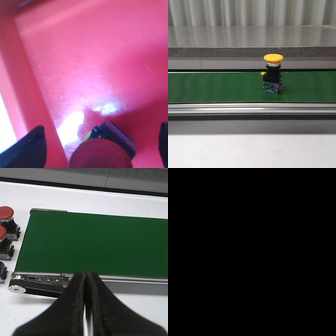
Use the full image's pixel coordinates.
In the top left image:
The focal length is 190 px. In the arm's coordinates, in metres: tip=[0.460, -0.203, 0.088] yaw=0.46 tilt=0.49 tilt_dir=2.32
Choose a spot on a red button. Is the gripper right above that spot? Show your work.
Red button: at (101, 161)
Going straight down, the gripper lands at: (106, 139)
Error right in the picture ≈ -0.001 m
Error up in the picture ≈ -0.009 m
Picture right, in the arm's axes = (cos(yaw), sin(yaw)) = (cos(0.46), sin(0.46)) = (0.896, 0.444)
Picture up, in the arm's axes = (-sin(yaw), cos(yaw)) = (-0.444, 0.896)
Move = error right × picture right + error up × picture up = -0.001 × (0.896, 0.444) + (-0.009) × (-0.444, 0.896) = (0.003, -0.009) m
New position = tip + move = (0.460, -0.203) + (0.003, -0.009) = (0.463, -0.212) m
Length of the move = √(0.003² + (-0.009)²) = 0.009 m
Lined up (within 0.02 m)? 0.009 < 0.02, so yes
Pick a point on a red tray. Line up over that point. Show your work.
Red tray: at (141, 61)
Going straight down, the gripper lands at: (106, 139)
Error right in the picture ≈ 0.025 m
Error up in the picture ≈ 0.062 m
Picture right, in the arm's axes = (cos(yaw), sin(yaw)) = (cos(0.46), sin(0.46)) = (0.896, 0.444)
Picture up, in the arm's axes = (-sin(yaw), cos(yaw)) = (-0.444, 0.896)
Move = error right × picture right + error up × picture up = 0.025 × (0.896, 0.444) + 0.062 × (-0.444, 0.896) = (-0.005, 0.067) m
New position = tip + move = (0.460, -0.203) + (-0.005, 0.067) = (0.455, -0.136) m
Length of the move = √((-0.005)² + 0.067²) = 0.067 m
Already lined up (within 0.02 m)? 0.067 ≥ 0.02, so no
